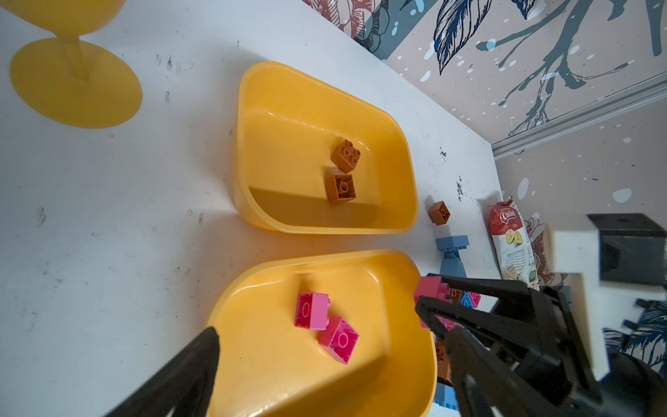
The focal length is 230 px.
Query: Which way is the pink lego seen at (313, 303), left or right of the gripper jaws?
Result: Left
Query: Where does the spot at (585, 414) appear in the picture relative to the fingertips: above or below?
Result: Below
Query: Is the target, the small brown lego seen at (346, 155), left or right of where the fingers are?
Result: Right
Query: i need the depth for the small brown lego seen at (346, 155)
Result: 12.6 inches
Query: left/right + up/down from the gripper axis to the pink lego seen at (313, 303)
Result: Left 0.7 inches, down 3.9 inches
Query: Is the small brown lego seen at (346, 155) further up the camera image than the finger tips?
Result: Yes
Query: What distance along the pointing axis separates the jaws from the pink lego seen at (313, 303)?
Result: 4.0 inches
